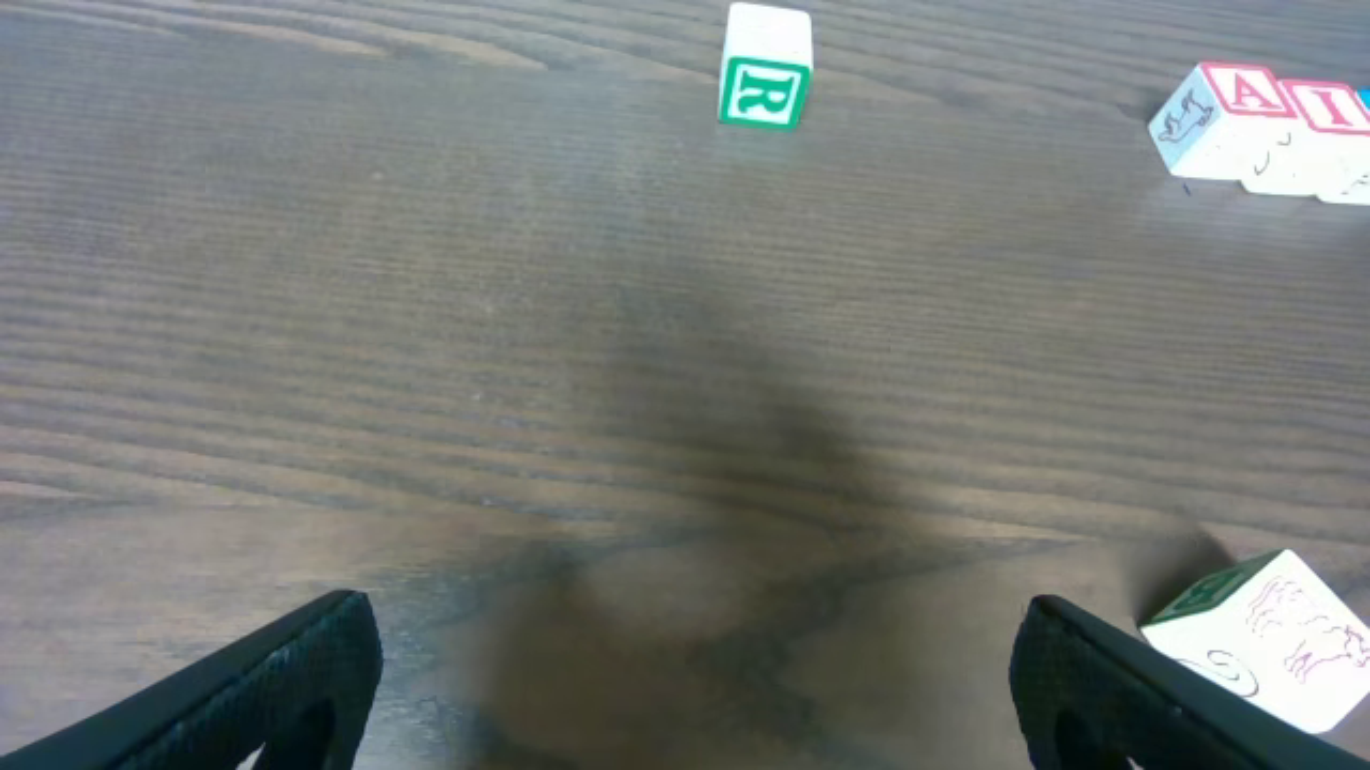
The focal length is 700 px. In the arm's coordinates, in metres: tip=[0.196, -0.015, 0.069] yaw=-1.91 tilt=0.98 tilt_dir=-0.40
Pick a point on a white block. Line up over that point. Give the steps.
White block: pixel (1268, 629)
Where the gripper would land: (651, 695)
Error right in the image ≈ 0.141 m
Error up in the image ≈ 0.014 m
Image right, in the arm's axes = (cos(yaw), sin(yaw)) = (cos(-1.91), sin(-1.91)) = (-0.333, -0.943)
Image up, in the arm's axes = (-sin(yaw), cos(yaw)) = (0.943, -0.333)
Move = error right · image right + error up · image up = 0.141 · (-0.333, -0.943) + 0.014 · (0.943, -0.333) = (-0.034, -0.138) m
Target = tip + move = (0.196, -0.015) + (-0.034, -0.138) = (0.162, -0.153) m
Distance to move = √((-0.034)² + (-0.138)²) = 0.142 m
Lined up to begin with (within 0.02 m)? 0.142 ≥ 0.02, so no
